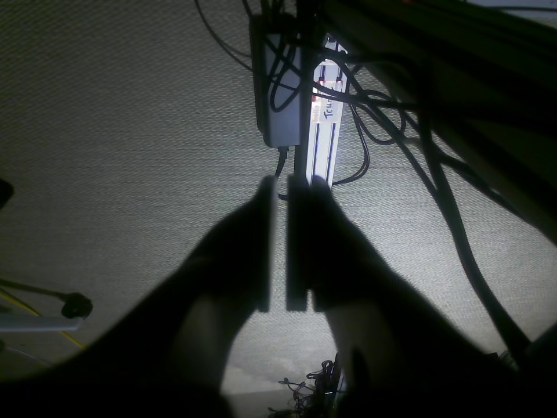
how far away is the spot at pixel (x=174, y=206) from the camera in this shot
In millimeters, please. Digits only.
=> 793
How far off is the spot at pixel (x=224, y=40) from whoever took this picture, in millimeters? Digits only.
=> 576
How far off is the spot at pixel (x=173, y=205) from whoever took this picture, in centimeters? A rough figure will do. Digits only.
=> 79
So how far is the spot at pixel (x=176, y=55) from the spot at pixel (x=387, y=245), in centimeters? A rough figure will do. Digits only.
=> 73
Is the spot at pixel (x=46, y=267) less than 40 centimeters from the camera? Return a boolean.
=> False
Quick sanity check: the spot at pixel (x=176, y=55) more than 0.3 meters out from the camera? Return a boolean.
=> True
